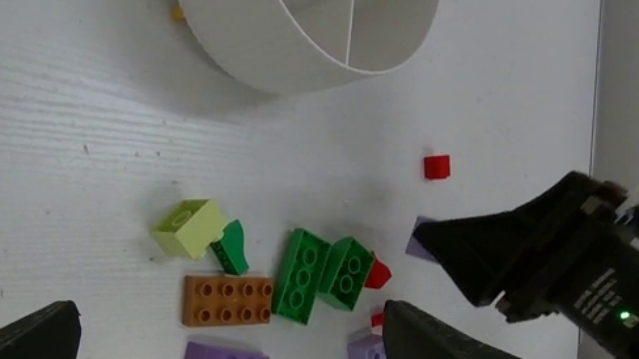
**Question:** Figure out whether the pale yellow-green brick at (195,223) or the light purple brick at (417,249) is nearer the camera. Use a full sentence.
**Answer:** In this photo, of the light purple brick at (417,249) and the pale yellow-green brick at (195,223), the one closer to the camera is the pale yellow-green brick.

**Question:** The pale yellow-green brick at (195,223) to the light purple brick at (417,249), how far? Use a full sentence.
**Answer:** Taking depth into account, the pale yellow-green brick at (195,223) and the light purple brick at (417,249) are 7.4 inches apart.

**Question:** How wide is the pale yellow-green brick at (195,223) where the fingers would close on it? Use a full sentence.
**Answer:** Edge to edge, the pale yellow-green brick at (195,223) spans 1.6 inches.

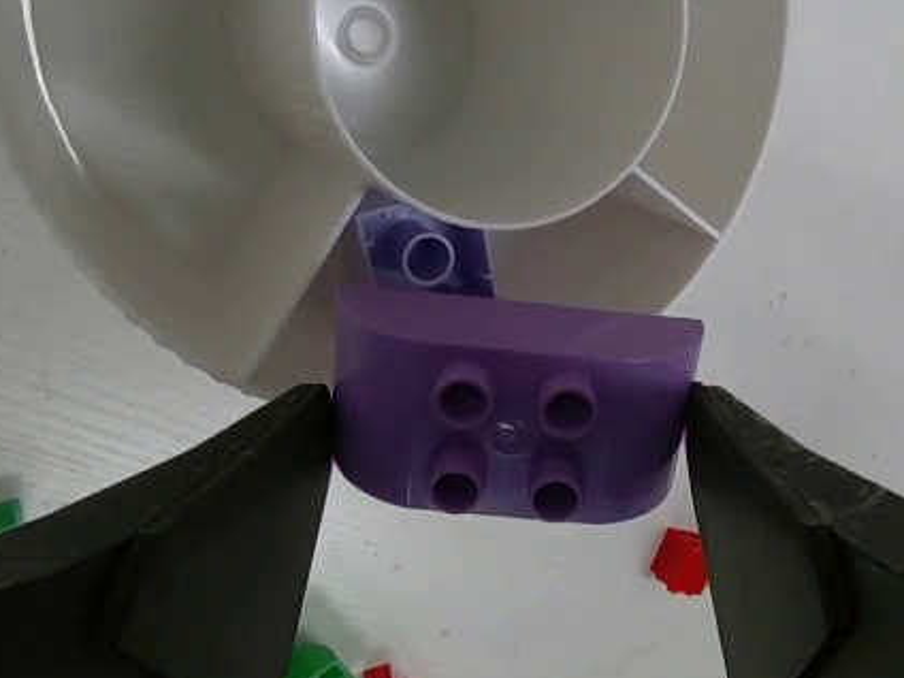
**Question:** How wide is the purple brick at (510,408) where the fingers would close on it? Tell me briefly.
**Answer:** Edge to edge, the purple brick at (510,408) spans 1.4 inches.

